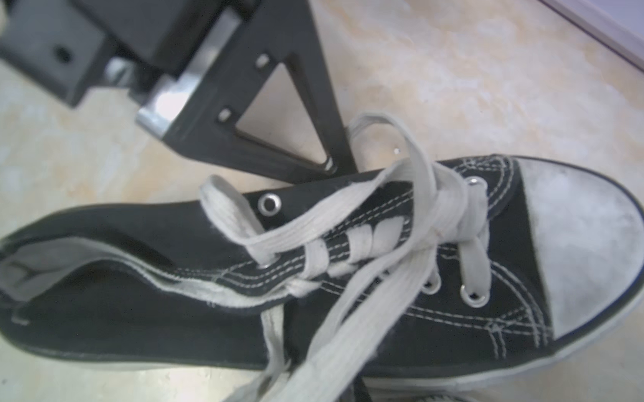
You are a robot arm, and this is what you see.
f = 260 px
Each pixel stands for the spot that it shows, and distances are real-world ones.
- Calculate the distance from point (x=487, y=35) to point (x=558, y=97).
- 5.9 cm
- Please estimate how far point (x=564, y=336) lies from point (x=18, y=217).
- 26.3 cm
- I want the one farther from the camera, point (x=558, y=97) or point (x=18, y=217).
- point (x=558, y=97)
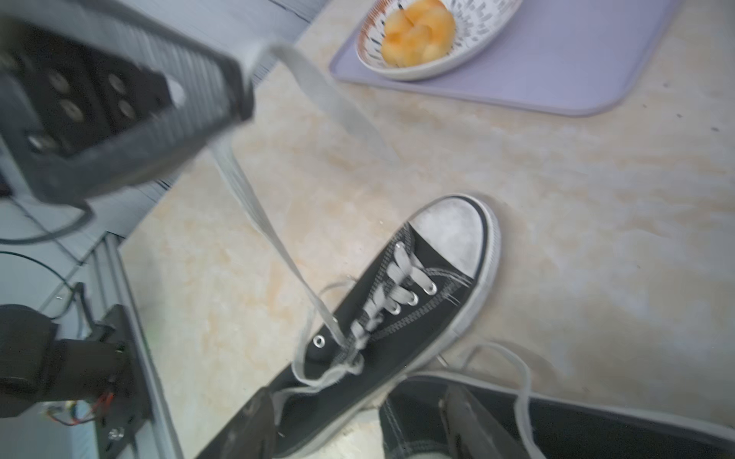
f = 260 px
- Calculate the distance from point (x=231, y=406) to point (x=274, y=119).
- 38.5 cm
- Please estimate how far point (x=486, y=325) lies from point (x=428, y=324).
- 4.8 cm
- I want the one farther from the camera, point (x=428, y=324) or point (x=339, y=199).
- point (x=339, y=199)
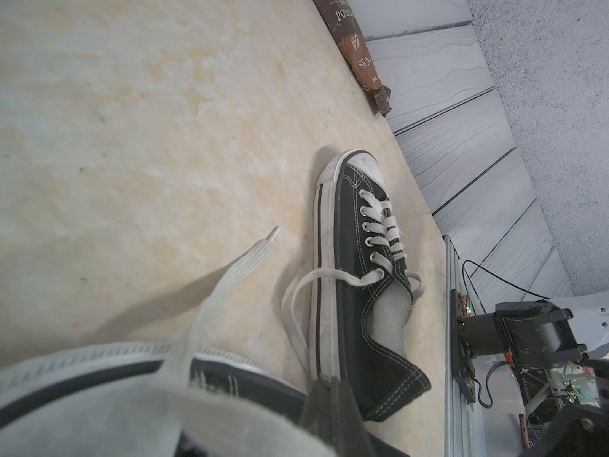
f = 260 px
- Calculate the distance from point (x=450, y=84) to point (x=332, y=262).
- 56.1 cm
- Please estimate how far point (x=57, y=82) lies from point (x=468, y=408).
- 52.4 cm
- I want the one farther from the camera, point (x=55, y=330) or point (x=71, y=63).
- point (x=71, y=63)
